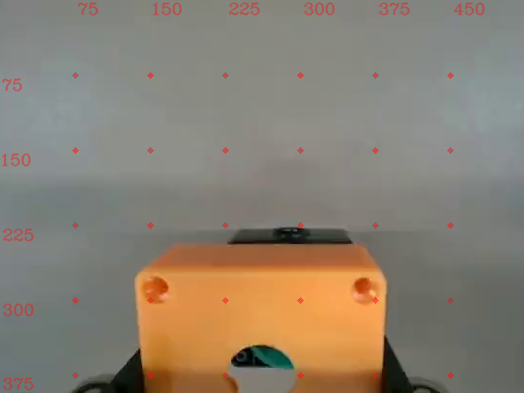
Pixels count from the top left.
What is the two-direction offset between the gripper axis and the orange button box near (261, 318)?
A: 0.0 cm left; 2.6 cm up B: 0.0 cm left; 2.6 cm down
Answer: A: 0.0 cm left; 2.6 cm up
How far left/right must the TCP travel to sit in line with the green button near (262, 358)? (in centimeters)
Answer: 0.3 cm left.
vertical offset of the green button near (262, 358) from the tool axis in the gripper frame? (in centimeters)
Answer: 0.4 cm down.
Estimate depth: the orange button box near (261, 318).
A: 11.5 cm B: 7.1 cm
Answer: A: 11.5 cm
